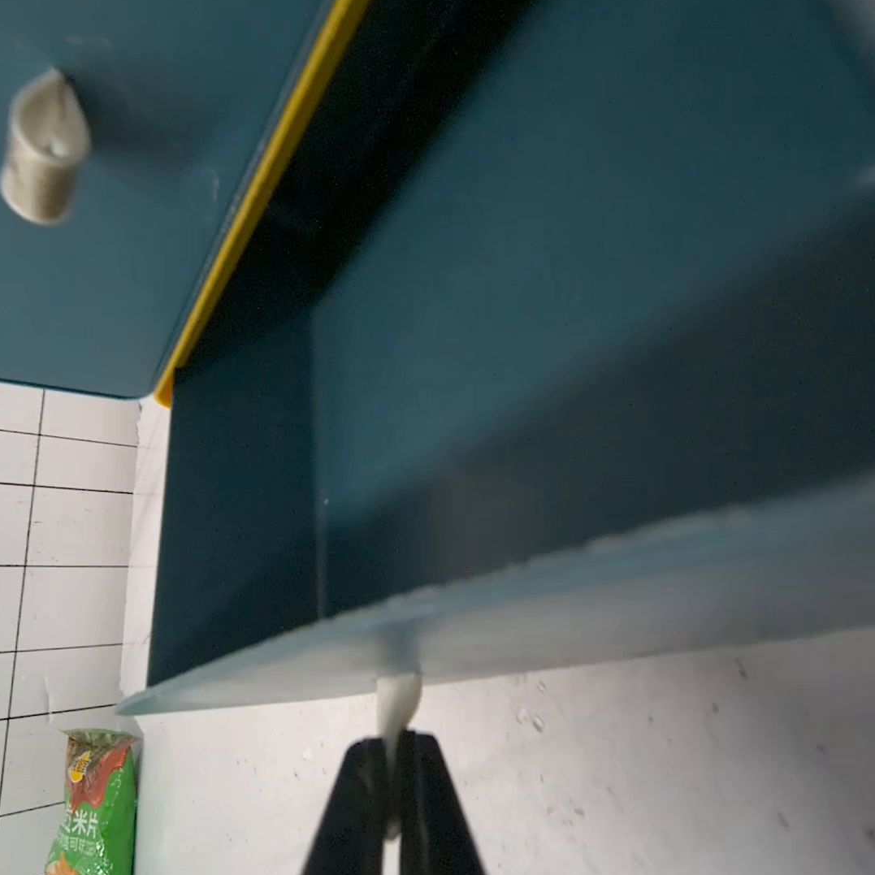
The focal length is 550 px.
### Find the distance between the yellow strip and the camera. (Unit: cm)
9.2

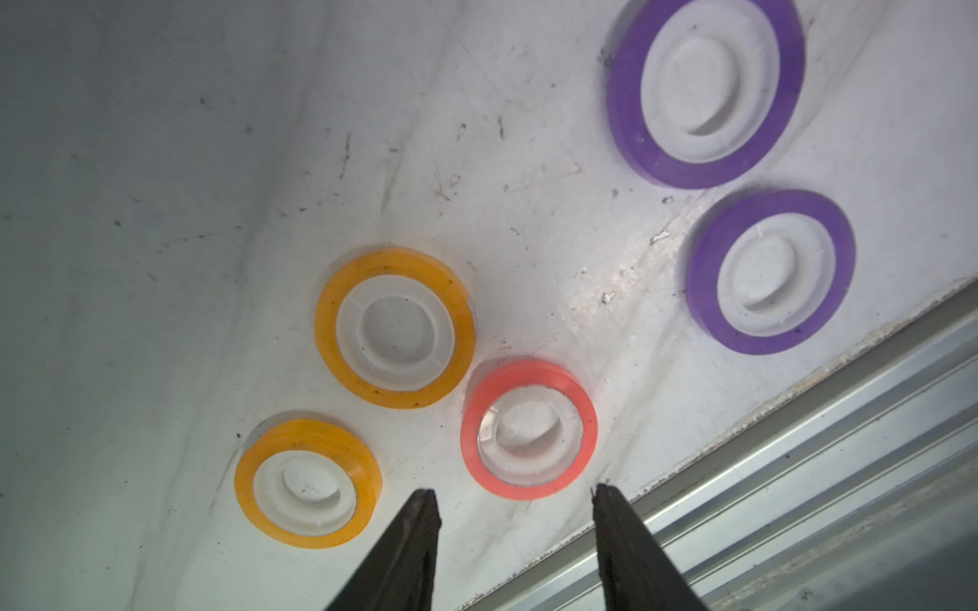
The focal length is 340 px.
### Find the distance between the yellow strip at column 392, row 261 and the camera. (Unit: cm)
11.0

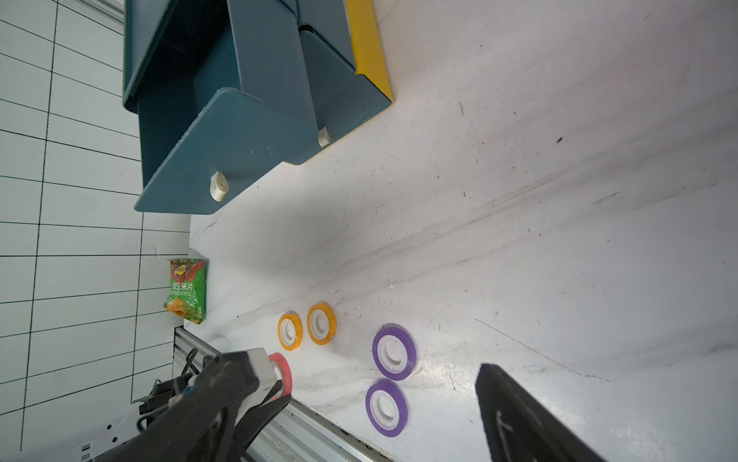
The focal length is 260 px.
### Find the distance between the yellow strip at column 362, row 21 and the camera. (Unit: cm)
30.6

